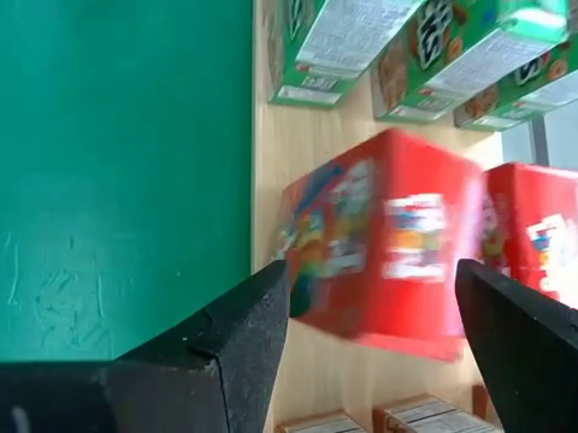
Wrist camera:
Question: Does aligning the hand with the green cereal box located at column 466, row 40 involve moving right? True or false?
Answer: true

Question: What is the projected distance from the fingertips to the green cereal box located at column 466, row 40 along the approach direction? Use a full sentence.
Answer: In the gripper's forward direction, the gap from the tips to the green cereal box located at column 466, row 40 measures 99 mm.

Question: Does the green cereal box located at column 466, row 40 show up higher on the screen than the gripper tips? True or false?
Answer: True.

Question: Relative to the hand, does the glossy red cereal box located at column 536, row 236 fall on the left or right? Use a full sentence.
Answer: Relative to the end effector, the glossy red cereal box located at column 536, row 236 falls on the right.

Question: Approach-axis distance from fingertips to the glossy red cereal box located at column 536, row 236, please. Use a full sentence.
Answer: Only counting the approach direction, the glossy red cereal box located at column 536, row 236 is forward of the fingertip plane by 40 mm.

